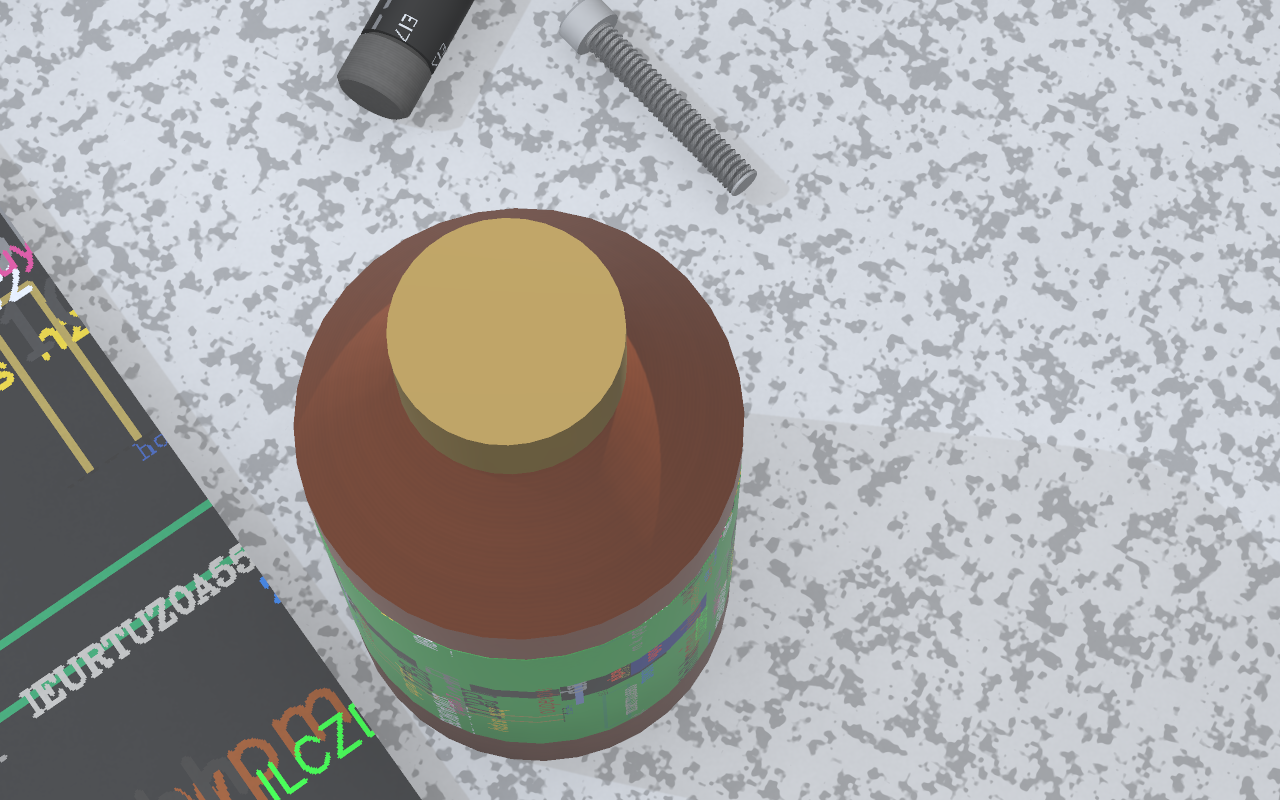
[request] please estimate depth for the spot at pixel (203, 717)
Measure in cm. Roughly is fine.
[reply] Roughly 49 centimeters.
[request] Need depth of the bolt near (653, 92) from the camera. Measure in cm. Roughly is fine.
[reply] Roughly 53 centimeters.
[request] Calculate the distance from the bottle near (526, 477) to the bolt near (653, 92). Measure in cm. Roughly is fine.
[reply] Roughly 14 centimeters.
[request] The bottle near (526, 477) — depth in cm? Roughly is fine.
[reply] Roughly 40 centimeters.
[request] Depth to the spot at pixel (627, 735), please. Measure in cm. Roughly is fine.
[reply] Roughly 50 centimeters.
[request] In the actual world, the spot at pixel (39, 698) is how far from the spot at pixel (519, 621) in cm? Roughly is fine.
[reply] Roughly 11 centimeters.
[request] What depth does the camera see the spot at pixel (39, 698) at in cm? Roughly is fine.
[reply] Roughly 49 centimeters.
